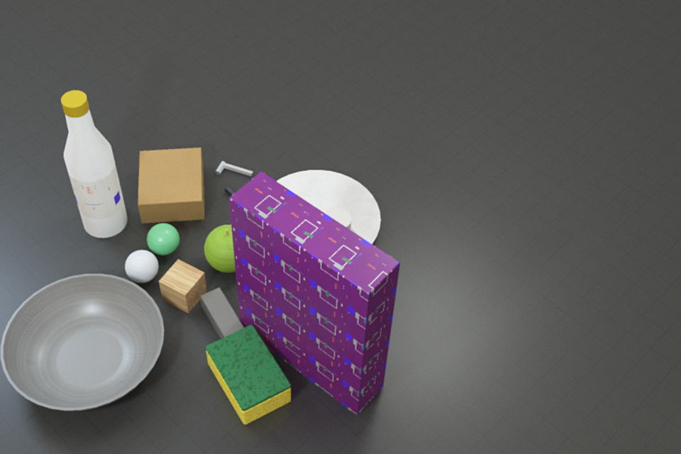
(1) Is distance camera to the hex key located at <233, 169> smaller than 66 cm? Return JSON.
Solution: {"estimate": false}
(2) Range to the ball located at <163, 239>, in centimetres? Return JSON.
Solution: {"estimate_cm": 123.2}
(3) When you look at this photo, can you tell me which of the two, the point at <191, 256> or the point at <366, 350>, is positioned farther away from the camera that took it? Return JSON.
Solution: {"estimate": "point at <191, 256>"}
